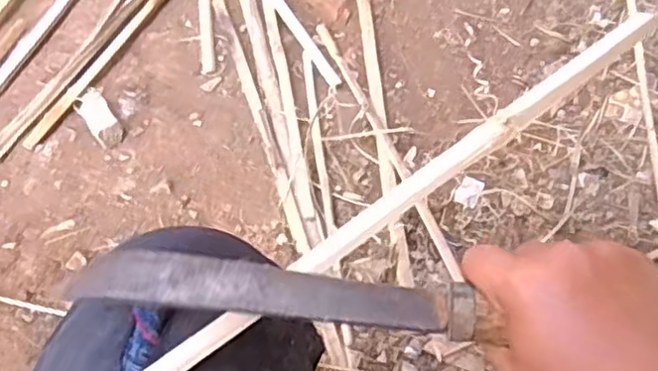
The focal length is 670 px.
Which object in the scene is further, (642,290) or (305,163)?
(305,163)

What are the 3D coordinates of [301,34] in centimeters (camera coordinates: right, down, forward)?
(-4.8, -26.5, 116.0)

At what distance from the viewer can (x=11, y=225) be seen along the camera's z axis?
3.259ft

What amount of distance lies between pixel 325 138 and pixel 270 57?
0.671 feet

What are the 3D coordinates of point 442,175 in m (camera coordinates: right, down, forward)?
(0.066, -0.006, 0.391)

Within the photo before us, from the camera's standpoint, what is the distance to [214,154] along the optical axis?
40.80 inches

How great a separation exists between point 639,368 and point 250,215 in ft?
2.369

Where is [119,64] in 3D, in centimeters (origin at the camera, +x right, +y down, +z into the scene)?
(-36.2, -21.0, 116.1)

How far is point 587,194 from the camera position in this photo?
960mm

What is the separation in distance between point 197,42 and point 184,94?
131mm

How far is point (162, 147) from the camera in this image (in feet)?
3.445

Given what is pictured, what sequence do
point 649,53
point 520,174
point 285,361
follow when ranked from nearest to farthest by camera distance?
point 285,361
point 520,174
point 649,53

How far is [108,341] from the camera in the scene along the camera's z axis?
0.413 meters

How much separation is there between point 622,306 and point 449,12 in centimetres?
97.0

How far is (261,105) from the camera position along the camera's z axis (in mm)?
1072

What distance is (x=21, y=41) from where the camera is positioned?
4.003 ft

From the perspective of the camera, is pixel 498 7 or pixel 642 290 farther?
pixel 498 7

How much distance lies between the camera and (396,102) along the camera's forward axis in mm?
1078

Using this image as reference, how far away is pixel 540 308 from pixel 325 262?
123 mm

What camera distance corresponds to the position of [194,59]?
3.804 ft

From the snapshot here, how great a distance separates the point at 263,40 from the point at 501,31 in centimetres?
42.4

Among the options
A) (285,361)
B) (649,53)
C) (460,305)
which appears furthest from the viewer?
(649,53)

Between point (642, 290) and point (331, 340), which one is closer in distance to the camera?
point (642, 290)
